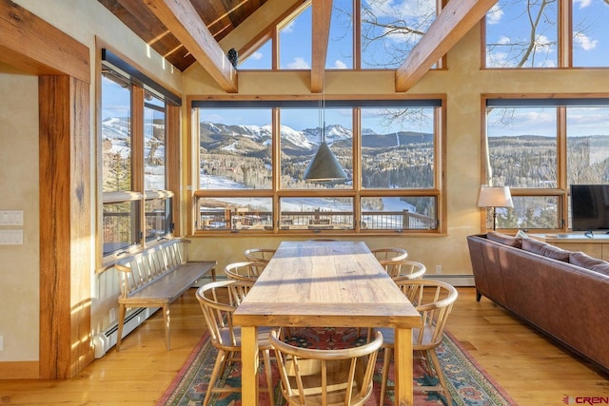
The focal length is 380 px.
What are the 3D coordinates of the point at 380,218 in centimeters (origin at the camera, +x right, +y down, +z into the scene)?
(107, 22, 535)

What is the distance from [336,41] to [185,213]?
3230mm

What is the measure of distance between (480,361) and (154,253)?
3.40 meters

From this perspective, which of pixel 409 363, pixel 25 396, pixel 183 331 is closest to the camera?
pixel 409 363

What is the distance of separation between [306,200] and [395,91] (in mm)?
1939

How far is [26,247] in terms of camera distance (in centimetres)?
271

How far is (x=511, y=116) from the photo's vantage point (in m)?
5.32

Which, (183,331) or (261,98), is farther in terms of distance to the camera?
(261,98)

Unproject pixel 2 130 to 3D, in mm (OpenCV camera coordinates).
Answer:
(-2147, -514, 2680)

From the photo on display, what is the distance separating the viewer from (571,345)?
2900mm

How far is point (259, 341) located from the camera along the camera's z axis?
2.34m

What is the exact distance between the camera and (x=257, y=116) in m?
5.35

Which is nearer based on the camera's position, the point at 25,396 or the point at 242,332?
the point at 242,332

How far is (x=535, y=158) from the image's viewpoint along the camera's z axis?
5.31 meters

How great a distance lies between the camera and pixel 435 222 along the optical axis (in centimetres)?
532

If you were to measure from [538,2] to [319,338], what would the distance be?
5419mm

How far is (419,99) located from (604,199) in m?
2.69

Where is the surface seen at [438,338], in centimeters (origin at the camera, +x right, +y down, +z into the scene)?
(84, 85, 236)

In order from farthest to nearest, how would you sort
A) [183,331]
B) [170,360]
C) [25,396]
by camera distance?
[183,331] > [170,360] > [25,396]

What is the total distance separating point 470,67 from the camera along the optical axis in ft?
17.0

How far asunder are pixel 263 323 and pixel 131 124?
2.89 m

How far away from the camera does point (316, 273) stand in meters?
2.82

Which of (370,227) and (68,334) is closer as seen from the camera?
(68,334)
